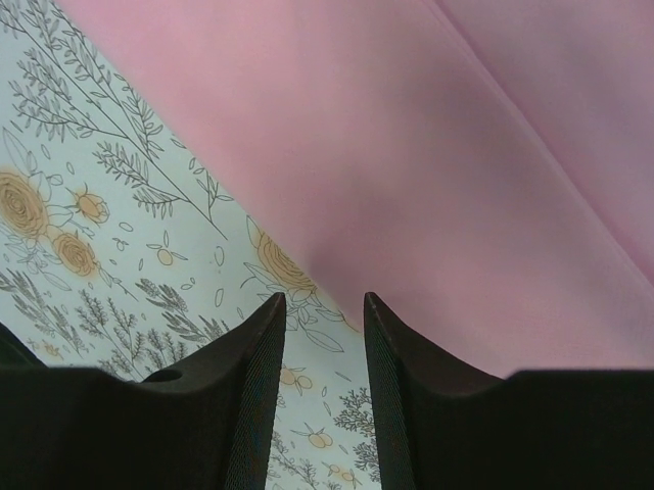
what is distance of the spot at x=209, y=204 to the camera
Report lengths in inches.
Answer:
Around 7.2 inches.
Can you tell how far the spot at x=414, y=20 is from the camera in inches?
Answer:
Around 5.0 inches.
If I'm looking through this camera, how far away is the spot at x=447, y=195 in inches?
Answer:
Around 5.8 inches.
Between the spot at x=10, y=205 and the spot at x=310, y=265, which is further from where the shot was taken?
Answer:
The spot at x=10, y=205.
